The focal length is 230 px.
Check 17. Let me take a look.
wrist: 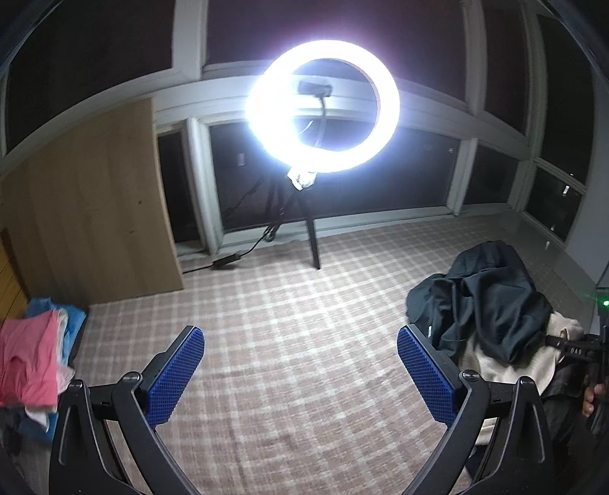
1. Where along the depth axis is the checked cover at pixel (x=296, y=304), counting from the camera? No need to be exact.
approx. 17 inches
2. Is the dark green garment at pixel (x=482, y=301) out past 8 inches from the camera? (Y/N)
Y
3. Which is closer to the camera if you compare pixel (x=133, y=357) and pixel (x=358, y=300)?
pixel (x=133, y=357)
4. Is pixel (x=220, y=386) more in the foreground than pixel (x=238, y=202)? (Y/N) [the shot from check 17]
Y
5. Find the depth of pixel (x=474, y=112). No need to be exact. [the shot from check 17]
approx. 21 inches
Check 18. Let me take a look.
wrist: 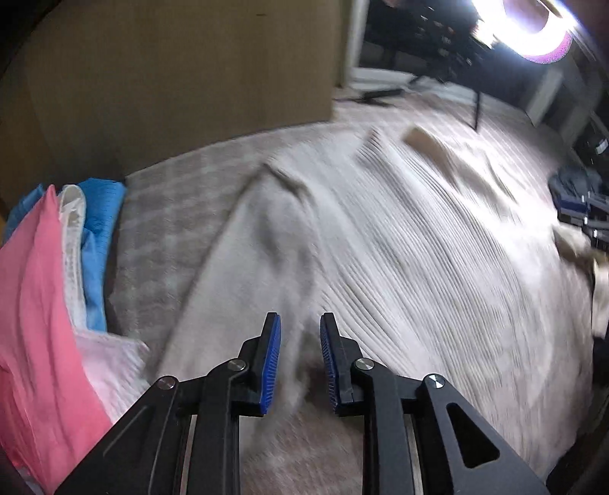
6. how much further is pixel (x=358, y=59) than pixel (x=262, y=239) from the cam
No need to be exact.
approx. 5 inches
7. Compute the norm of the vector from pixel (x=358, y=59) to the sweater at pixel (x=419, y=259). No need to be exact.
approx. 14 inches
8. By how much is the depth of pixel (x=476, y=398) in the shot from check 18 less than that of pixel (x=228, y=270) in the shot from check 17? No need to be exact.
16 inches
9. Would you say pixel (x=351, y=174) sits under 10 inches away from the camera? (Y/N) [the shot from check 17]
N
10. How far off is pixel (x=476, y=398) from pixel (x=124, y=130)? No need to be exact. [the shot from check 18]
approx. 16 inches
